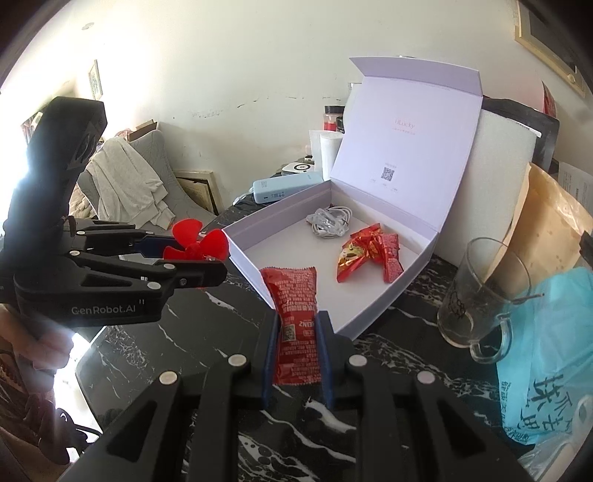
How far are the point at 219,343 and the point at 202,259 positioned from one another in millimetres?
140

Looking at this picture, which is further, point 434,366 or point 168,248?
point 434,366

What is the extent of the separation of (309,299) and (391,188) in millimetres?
266

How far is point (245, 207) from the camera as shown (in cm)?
47.0

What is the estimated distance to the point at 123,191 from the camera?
0.694 meters

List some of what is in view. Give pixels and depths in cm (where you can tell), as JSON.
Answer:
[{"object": "glass mug", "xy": [478, 296]}, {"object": "red sauce packet", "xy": [294, 318], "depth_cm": 12.1}, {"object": "coiled white cable", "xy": [331, 221]}, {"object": "open white box", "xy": [387, 300]}, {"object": "blue plastic bag", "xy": [545, 352]}, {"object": "red plastic fan propeller", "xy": [198, 241], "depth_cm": 16.2}]

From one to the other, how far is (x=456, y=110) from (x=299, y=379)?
37.1cm

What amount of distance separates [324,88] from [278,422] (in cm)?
67.9

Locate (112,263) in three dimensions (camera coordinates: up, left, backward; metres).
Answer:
(-0.004, 0.098, -0.094)

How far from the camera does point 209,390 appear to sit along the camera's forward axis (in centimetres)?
6.0

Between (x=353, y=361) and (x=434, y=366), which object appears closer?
(x=353, y=361)

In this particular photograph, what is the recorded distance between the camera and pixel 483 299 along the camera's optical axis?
0.487 feet

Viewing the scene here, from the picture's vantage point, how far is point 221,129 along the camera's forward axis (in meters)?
0.733

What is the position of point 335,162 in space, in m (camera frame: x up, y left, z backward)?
(0.172, -0.075, -0.389)

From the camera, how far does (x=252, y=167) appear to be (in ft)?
2.585

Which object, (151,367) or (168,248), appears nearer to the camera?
(168,248)

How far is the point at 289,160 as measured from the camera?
0.688m

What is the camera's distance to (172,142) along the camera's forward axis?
2.996 ft
